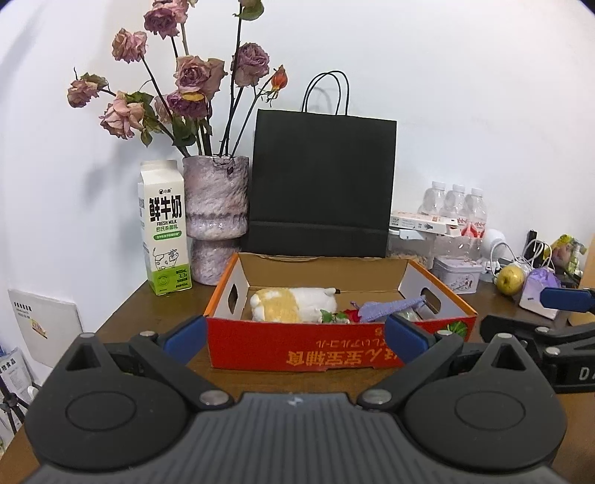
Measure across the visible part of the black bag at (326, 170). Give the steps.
Actual size ~ 24.4 cm
Opposite edges: (252, 163), (393, 177)
Apparent size = sqrt((393 - 252)**2 + (177 - 163)**2) = 142 px
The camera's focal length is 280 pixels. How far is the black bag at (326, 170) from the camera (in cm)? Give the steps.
Depth = focal length * actual size / apparent size = 280 * 24.4 / 142 = 48.1 cm
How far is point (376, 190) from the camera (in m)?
0.465
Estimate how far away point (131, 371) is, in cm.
8.0
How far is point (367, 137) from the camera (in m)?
0.442
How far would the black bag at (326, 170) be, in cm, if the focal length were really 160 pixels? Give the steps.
Depth = focal length * actual size / apparent size = 160 * 24.4 / 142 = 27.5 cm
